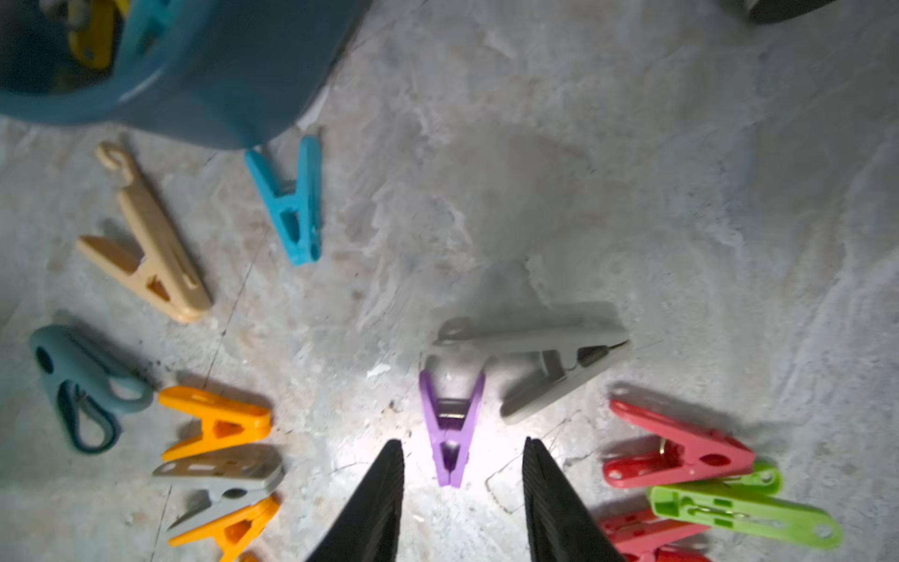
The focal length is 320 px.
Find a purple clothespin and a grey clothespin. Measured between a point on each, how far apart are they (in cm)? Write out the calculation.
Purple clothespin: pixel (451, 428), depth ≈ 13.8 cm
Grey clothespin: pixel (239, 483), depth ≈ 13.7 cm
Difference across the image ≈ 9.5 cm
Depth difference = 13.8 - 13.7 = 0.1 cm
Straight-line distance = sqrt(difference across the image^2 + depth difference^2) = sqrt(9.5^2 + 0.1^2) = 9.5 cm
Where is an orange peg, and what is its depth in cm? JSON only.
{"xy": [235, 422], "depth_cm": 13.9}
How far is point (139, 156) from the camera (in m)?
0.142
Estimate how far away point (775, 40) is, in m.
0.125
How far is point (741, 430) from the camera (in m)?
0.135
